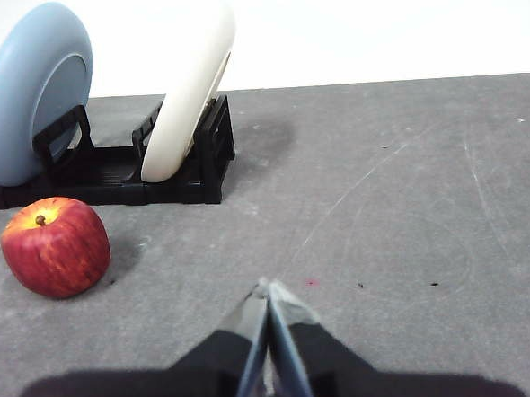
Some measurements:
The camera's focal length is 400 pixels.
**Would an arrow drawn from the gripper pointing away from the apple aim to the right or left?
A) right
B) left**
A) right

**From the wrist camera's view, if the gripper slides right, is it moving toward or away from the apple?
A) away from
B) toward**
A) away from

